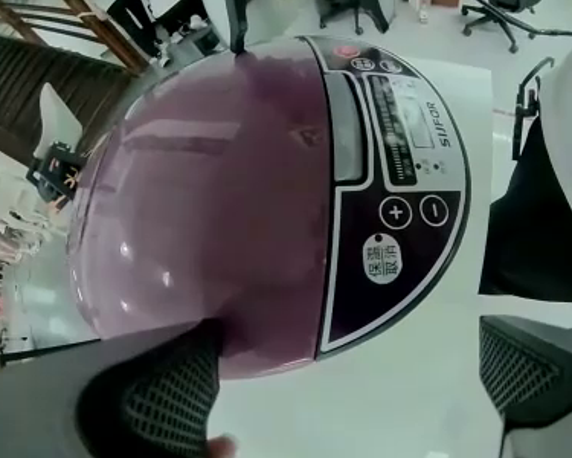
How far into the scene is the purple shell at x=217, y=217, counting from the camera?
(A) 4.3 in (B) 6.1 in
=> (A)
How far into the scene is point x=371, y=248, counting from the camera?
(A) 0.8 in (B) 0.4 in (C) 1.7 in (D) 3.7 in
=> (D)
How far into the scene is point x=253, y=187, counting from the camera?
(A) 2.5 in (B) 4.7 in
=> (B)
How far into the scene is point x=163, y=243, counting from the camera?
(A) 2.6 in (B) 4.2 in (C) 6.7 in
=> (B)
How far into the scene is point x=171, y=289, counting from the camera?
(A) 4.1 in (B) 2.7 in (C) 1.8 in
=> (A)
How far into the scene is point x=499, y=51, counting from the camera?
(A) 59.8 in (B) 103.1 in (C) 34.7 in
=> (C)
